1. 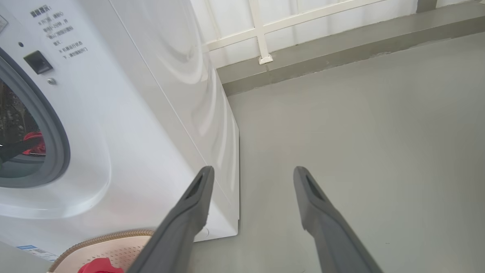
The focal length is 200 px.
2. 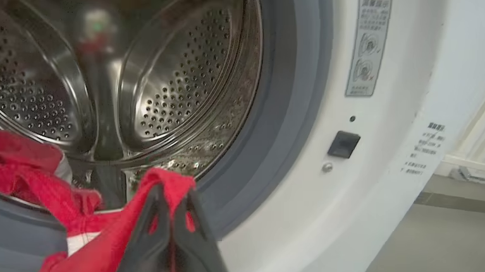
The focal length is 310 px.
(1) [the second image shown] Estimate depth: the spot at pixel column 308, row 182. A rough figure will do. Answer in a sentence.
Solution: The spot at pixel column 308, row 182 appears at a camera distance of 11 inches.
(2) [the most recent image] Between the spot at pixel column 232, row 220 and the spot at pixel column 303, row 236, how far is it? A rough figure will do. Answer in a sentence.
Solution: Taking depth into account, the spot at pixel column 303, row 236 and the spot at pixel column 232, row 220 are 3 inches apart.
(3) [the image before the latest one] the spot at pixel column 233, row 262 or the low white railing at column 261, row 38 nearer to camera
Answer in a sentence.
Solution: Checking the spot at pixel column 233, row 262 against the low white railing at column 261, row 38, the one with less depth is the spot at pixel column 233, row 262.
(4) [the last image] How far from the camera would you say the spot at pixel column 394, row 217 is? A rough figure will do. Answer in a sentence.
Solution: The spot at pixel column 394, row 217 lies at roughly 12 inches from the camera.
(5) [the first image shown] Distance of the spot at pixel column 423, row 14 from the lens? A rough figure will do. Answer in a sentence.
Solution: Looking through the camera, the spot at pixel column 423, row 14 is about 39 inches away.
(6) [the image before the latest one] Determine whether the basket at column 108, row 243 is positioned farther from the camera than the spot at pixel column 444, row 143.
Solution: no
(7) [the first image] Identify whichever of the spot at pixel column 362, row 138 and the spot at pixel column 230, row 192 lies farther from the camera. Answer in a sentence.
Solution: Comparing the spot at pixel column 362, row 138 with the spot at pixel column 230, row 192, the object at greater depth is the spot at pixel column 362, row 138.
